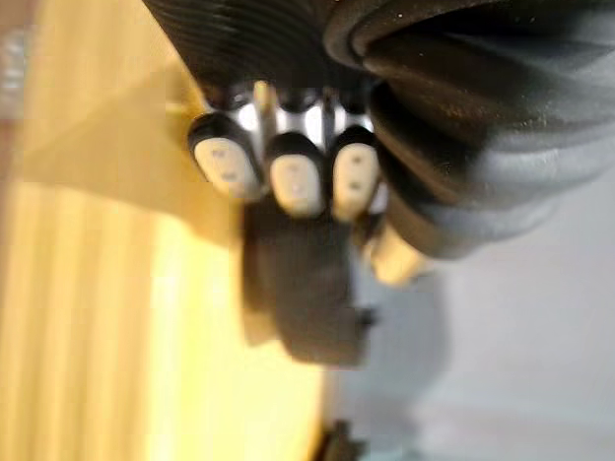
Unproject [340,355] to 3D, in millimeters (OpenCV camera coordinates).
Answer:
(13, 49, 116)

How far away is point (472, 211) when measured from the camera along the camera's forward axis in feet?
0.196

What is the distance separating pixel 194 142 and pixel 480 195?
0.255ft

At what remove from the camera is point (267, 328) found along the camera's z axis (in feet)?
0.504

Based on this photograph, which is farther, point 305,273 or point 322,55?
point 305,273

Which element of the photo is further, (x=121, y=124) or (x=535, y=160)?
(x=121, y=124)

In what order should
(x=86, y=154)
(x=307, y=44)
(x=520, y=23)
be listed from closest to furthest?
(x=520, y=23)
(x=307, y=44)
(x=86, y=154)

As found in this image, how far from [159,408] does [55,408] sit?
4.4cm

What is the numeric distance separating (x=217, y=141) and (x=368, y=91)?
0.045 metres

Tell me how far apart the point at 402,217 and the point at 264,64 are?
54mm

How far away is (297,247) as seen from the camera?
0.114 metres

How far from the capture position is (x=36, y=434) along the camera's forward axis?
0.379ft

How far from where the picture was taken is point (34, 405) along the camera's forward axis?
0.117 m

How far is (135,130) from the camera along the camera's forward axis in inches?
4.58

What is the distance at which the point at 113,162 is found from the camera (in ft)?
0.385

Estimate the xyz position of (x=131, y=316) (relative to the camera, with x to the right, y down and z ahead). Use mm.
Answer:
(-64, 31, 110)

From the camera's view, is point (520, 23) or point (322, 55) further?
point (322, 55)

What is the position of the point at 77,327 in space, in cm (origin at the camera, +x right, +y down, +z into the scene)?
(-8.7, 3.7, 11.6)

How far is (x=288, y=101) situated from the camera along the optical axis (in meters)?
0.091

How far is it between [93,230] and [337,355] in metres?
0.106

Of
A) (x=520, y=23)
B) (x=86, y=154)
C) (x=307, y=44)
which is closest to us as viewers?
(x=520, y=23)

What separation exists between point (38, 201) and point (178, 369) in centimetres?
8.9

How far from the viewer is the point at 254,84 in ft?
0.292
